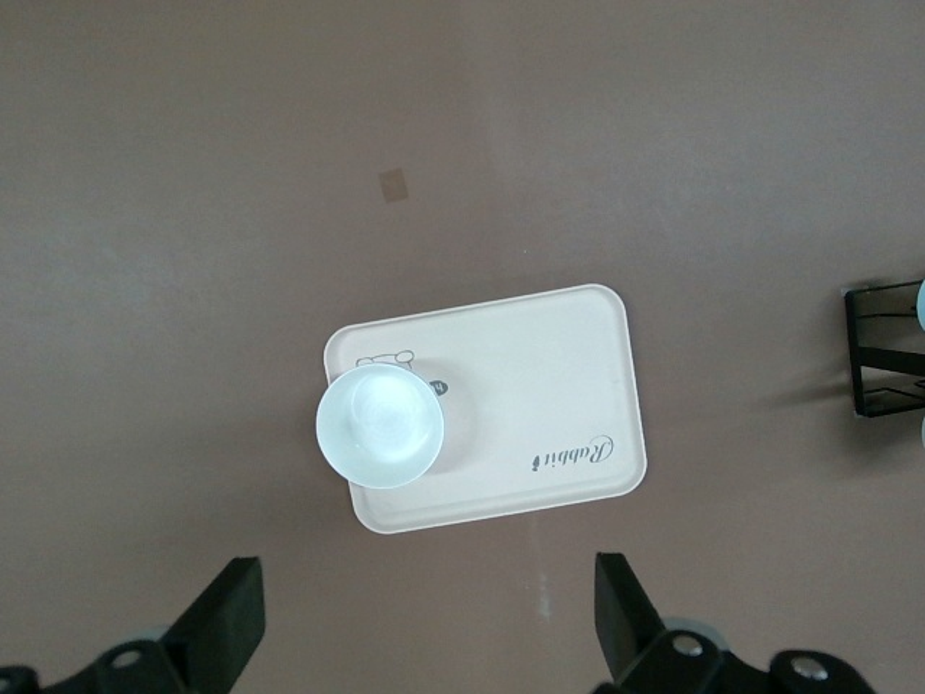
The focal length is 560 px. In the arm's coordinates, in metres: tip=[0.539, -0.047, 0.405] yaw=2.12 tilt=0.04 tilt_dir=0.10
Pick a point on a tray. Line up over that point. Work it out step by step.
Tray: pixel (531, 376)
Where the gripper would land: (464, 363)
Offset right in the picture ≈ 0.067 m
Offset up in the picture ≈ -0.014 m
Picture right, in the arm's axes = (cos(yaw), sin(yaw)) = (cos(2.12), sin(2.12)) = (-0.522, 0.853)
Picture up, in the arm's axes = (-sin(yaw), cos(yaw)) = (-0.853, -0.522)
Move = offset right × picture right + offset up × picture up = 0.067 × (-0.522, 0.853) + (-0.014) × (-0.853, -0.522) = (-0.023, 0.064) m
New position = tip + move = (0.539, -0.047) + (-0.023, 0.064) = (0.516, 0.017) m
Length of the move = √((-0.023)² + 0.064²) = 0.068 m
Lined up before moving (within 0.02 m)? 0.068 ≥ 0.02, so no
